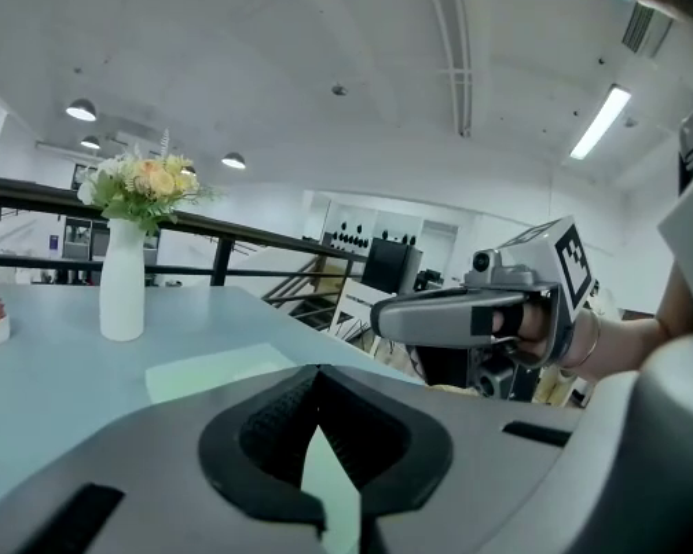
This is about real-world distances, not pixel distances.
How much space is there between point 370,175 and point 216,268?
3.300 m

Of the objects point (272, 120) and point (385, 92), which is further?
point (272, 120)

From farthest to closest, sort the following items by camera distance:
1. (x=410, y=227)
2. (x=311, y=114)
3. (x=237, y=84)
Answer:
(x=410, y=227), (x=311, y=114), (x=237, y=84)

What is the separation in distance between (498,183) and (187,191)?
372.8cm

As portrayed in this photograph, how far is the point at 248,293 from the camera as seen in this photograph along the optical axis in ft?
2.650

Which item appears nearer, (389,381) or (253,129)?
(389,381)

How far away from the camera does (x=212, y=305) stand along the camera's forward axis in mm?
571

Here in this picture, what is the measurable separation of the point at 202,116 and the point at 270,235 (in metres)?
4.658

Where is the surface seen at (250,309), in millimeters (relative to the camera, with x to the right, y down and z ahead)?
(-322, 117, 656)

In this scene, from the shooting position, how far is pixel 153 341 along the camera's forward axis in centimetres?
30.6

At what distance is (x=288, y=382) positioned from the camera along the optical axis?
8.6cm

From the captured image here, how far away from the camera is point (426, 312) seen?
0.423 ft

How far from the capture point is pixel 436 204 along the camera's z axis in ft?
10.174

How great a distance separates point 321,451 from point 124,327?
0.412 meters

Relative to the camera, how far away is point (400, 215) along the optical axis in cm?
515.3

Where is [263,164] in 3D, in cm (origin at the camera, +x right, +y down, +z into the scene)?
(-187.6, -262.9, 414.8)

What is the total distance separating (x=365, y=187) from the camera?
11.410ft

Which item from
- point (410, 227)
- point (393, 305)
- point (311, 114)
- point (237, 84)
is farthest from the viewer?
point (410, 227)

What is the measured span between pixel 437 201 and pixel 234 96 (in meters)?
4.055

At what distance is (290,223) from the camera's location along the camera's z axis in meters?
4.456

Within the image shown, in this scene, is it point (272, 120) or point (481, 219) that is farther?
point (272, 120)

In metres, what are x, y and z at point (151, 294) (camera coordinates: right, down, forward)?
(-0.577, 0.064, 0.463)

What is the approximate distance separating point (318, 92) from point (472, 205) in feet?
9.872
